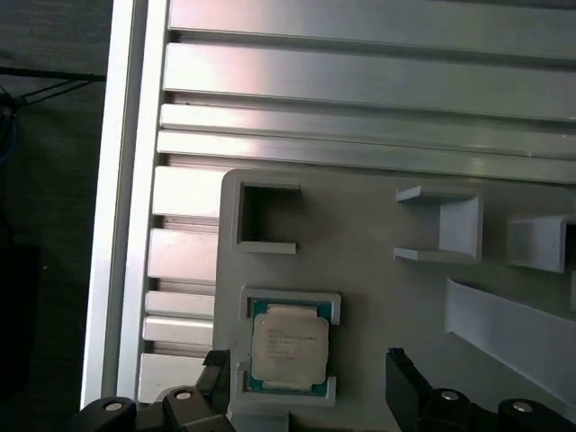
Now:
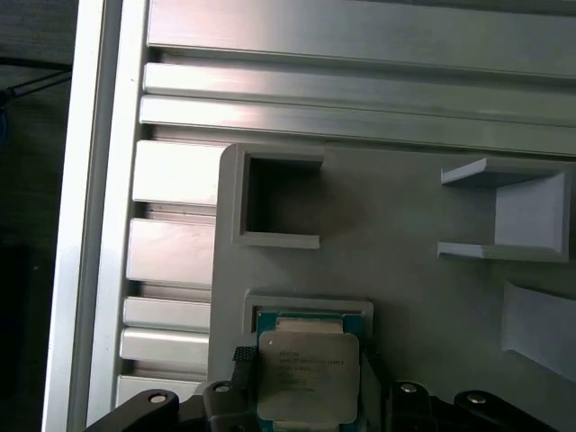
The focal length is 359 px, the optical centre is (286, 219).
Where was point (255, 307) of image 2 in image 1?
[249, 298]
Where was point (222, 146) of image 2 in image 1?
[224, 170]
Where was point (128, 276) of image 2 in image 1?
[149, 274]
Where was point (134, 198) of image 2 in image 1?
[153, 212]
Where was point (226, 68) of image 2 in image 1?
[226, 108]
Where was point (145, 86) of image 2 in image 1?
[161, 123]
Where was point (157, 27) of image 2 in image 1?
[171, 75]
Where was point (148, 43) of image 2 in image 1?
[164, 88]
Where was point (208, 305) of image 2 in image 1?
[213, 297]
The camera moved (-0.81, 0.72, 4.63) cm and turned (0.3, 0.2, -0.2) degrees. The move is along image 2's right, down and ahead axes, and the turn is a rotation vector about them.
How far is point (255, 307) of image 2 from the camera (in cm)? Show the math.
In image 1: (249, 298)
Lens distortion: small
Corrected for the turn = (249, 298) rotated by (-0.3, -0.2, 0.2) degrees = (247, 300)
Disparity in x = 247 - 255 = -8 px, too small to triangulate
Depth by eye ≈ 16.1 cm
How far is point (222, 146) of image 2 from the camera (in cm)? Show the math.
In image 1: (224, 170)
Lens distortion: small
Corrected for the turn = (224, 170) rotated by (-0.3, -0.2, 0.2) degrees = (223, 172)
Disparity in y = 172 - 146 = 26 px
Pixels from centre = 172 - 219 = -47 px
Depth = (focal length * move down - pixels from centre * move ahead) / disparity = (359 * 0.72 - (-47) * 4.63) / 26 = (258.48 - (-217.61)) / 26 = 476.09 / 26 = 18.3 cm
